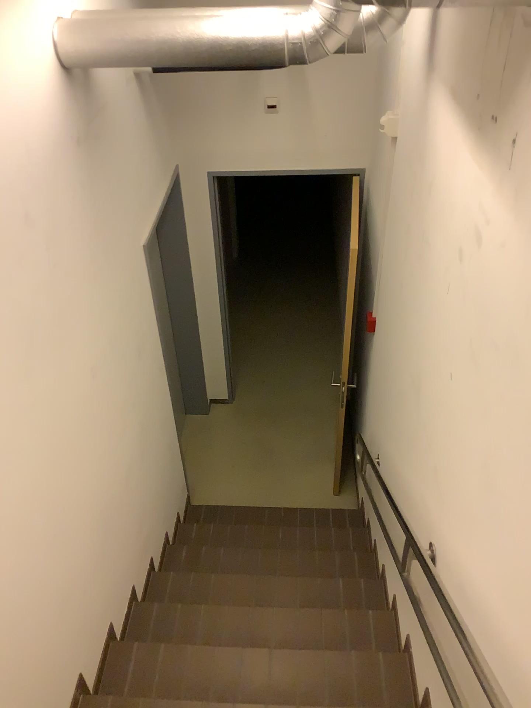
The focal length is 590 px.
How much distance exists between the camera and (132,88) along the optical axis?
2.70m

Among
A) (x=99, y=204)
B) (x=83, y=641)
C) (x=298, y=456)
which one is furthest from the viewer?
(x=298, y=456)

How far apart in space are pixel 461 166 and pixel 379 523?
1.94 metres

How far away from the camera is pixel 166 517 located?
11.5 feet

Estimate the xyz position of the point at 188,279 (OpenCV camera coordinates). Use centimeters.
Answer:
(-55, -48, 422)

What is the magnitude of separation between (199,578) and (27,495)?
1616mm

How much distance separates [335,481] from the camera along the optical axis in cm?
432

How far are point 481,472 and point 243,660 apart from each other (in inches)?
55.8

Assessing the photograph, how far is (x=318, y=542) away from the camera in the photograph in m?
3.44

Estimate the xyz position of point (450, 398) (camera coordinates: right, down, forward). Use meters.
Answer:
(0.53, 0.15, 1.67)

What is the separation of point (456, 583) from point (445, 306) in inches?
30.4

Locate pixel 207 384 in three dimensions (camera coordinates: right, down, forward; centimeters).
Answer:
(-45, 30, 470)

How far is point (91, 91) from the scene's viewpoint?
7.09ft

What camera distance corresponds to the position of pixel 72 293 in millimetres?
1977

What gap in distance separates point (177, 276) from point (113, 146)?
71.8 inches

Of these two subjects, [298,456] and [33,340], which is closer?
[33,340]

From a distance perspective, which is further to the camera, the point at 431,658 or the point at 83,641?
the point at 83,641

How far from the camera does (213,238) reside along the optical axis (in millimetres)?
4062

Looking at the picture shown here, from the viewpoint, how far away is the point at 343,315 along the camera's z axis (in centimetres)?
362

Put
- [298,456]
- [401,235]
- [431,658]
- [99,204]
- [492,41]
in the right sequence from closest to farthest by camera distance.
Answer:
1. [492,41]
2. [431,658]
3. [99,204]
4. [401,235]
5. [298,456]

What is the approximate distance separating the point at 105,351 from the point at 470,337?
1.43 meters

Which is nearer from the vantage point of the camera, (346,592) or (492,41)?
(492,41)

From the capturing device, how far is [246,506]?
13.3 ft
